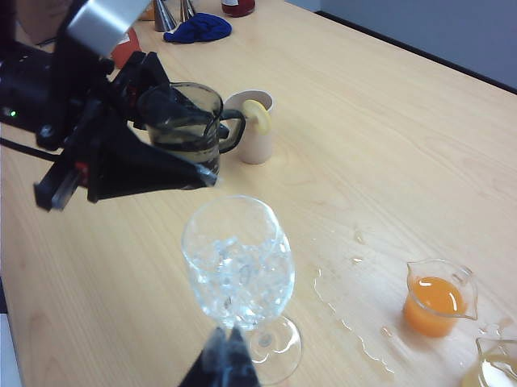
### How much distance separates the camera from the smoky measuring cup at (x=187, y=121)? Reply in plain English.
Looks like 248 mm.

### How should I move, left or right, to get my gripper in line with the smoky measuring cup at (x=187, y=121)? Reply in plain English.
Hmm, left.

